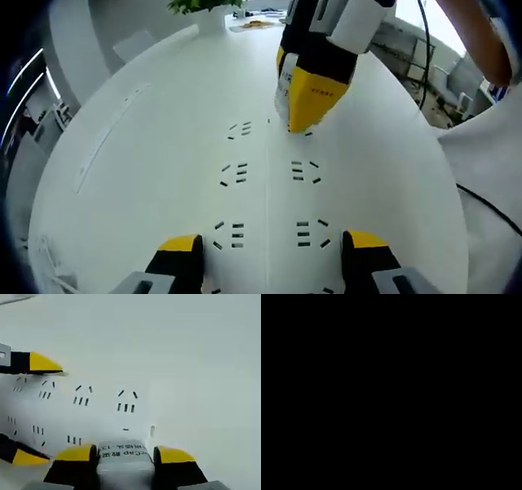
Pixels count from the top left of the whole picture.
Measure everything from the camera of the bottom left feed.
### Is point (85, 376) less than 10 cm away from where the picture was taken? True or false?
false

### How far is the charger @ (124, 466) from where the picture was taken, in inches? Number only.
3.3

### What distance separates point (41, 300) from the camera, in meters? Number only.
0.228

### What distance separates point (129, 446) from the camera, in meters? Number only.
0.103

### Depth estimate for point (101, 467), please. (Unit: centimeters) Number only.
8.2

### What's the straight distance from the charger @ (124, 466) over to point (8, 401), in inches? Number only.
7.1

